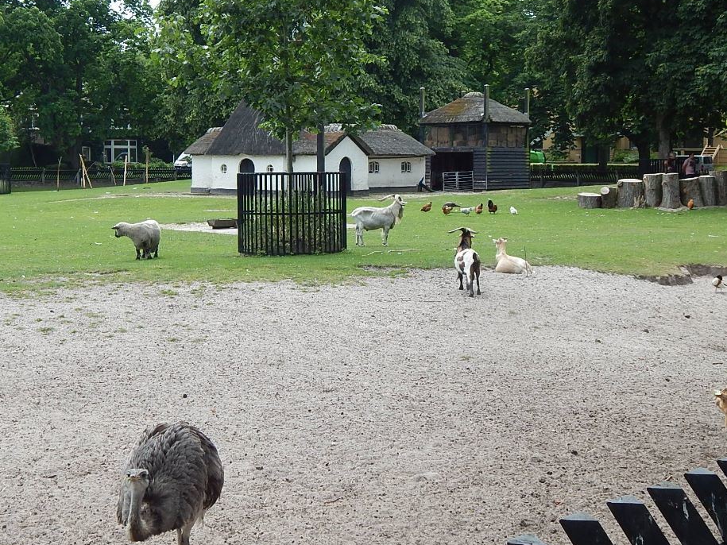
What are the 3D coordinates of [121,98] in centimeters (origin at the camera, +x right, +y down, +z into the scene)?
(-1752, -1260, 7041)

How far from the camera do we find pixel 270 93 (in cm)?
2262

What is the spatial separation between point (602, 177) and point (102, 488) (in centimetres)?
6329

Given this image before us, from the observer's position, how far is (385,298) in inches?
643

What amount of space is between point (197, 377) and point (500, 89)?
218 ft

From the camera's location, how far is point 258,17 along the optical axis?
72.1 feet

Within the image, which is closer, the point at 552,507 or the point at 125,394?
the point at 552,507

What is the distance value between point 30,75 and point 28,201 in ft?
81.4

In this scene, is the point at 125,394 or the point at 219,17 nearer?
the point at 125,394

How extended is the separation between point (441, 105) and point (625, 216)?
29.0 m

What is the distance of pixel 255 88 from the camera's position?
74.2ft

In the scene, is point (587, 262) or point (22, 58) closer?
point (587, 262)

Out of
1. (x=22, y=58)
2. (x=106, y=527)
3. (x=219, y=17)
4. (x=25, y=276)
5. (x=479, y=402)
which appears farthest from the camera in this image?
(x=22, y=58)

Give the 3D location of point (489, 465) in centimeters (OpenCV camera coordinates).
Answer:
(104, 159, 799)

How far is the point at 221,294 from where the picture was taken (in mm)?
16437

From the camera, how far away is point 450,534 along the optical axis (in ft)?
21.4

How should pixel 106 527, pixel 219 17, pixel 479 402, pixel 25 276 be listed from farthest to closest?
pixel 219 17 > pixel 25 276 > pixel 479 402 > pixel 106 527

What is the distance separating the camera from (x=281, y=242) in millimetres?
22242

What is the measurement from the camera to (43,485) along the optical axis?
7443mm

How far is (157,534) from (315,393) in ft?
16.9

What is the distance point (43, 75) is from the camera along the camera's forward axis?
69806 millimetres

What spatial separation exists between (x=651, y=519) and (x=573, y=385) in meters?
8.07

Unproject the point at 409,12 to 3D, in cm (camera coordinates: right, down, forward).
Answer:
(279, -1572, 5850)
